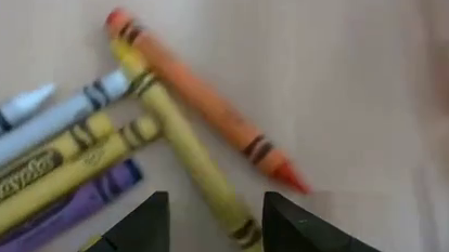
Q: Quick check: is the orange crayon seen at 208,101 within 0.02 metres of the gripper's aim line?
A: no
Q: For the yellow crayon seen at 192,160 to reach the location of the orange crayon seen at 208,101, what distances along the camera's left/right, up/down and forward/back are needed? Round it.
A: 0.01 metres to the right, 0.02 metres up and 0.00 metres forward
